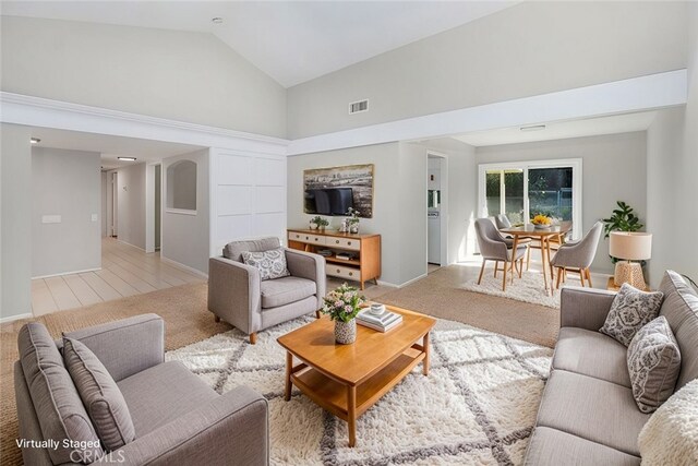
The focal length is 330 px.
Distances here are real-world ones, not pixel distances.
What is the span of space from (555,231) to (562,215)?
7.34ft

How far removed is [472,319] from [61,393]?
3414mm

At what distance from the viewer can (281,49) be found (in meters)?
5.26

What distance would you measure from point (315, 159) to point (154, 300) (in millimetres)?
3310

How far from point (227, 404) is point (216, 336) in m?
2.08

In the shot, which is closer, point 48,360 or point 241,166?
point 48,360

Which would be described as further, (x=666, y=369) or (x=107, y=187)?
(x=107, y=187)

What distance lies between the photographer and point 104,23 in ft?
13.6

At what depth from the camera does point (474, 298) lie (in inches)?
169

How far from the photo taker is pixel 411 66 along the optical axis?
15.1 ft

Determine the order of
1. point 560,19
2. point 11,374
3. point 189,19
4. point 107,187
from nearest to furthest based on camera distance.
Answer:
point 11,374 < point 560,19 < point 189,19 < point 107,187

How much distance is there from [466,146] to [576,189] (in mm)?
2155

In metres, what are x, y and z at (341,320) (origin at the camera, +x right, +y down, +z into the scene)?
(-0.05, 0.56, 2.12)

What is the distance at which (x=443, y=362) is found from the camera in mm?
2641

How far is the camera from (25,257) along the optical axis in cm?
371

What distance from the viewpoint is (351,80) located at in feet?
17.3

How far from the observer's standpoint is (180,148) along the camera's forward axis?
539 cm

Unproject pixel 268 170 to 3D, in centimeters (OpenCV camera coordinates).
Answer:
(-147, -114, 613)

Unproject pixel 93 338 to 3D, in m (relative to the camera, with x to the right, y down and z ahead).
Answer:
(-1.29, 0.53, 1.68)

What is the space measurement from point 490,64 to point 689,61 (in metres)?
1.76

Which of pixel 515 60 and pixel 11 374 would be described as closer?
pixel 11 374

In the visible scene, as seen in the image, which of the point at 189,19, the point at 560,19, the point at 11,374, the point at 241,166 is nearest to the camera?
the point at 11,374

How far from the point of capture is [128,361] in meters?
1.79
